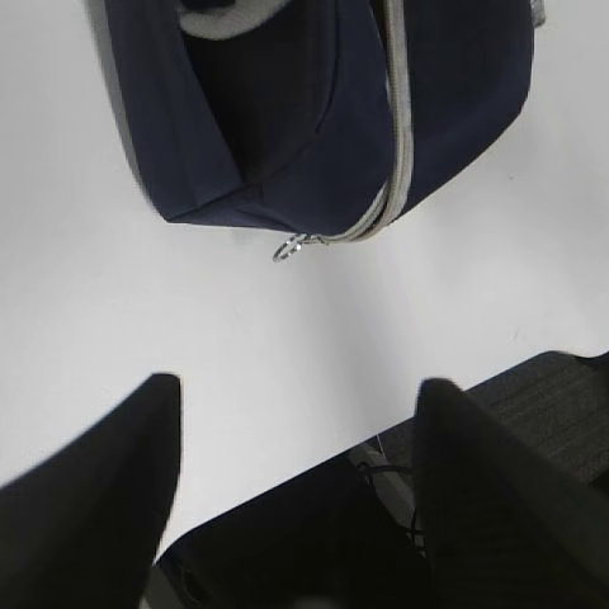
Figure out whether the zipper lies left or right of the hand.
Right.
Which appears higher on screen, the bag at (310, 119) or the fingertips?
The bag at (310, 119).
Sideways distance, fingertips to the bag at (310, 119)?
Right: 0.3 cm.
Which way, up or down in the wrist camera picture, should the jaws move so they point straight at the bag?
Up.
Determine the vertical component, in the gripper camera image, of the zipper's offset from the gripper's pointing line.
Up: 2.2 cm.
